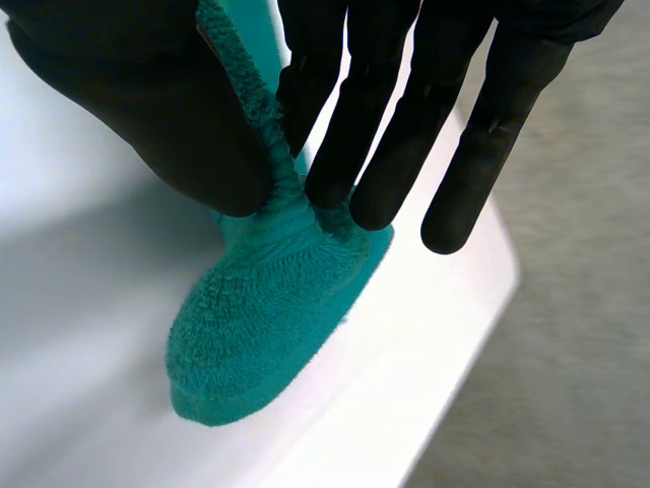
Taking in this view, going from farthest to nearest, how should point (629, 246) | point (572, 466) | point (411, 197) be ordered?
point (572, 466) → point (629, 246) → point (411, 197)

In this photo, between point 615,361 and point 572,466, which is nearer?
point 615,361

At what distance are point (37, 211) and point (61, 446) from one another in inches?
5.55

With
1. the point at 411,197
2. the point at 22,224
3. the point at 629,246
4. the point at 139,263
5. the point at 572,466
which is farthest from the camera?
the point at 572,466

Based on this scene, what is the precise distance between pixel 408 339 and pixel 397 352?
26 millimetres

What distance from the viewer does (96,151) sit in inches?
10.94

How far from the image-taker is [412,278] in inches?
19.74

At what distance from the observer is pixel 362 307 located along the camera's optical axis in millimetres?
426

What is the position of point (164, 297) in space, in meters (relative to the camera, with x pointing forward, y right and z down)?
(0.288, -0.114, 0.041)

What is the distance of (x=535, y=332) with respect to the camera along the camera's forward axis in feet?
2.599

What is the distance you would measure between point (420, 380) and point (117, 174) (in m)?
0.384

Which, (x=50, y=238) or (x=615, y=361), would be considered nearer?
(x=50, y=238)

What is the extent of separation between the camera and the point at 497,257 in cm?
69.5

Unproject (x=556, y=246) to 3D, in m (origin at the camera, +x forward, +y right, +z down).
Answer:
(0.705, 0.416, 0.010)

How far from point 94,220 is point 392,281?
0.317m

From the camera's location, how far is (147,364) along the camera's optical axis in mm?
271

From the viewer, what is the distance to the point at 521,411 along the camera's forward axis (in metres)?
0.886

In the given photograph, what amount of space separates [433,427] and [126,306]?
1.212 ft

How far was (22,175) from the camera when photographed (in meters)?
0.245

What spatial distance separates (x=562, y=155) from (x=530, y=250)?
0.182 metres

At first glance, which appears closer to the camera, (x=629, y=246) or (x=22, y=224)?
(x=22, y=224)

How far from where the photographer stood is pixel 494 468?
3.296ft

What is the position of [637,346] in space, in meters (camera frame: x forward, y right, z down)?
(0.685, 0.546, 0.182)
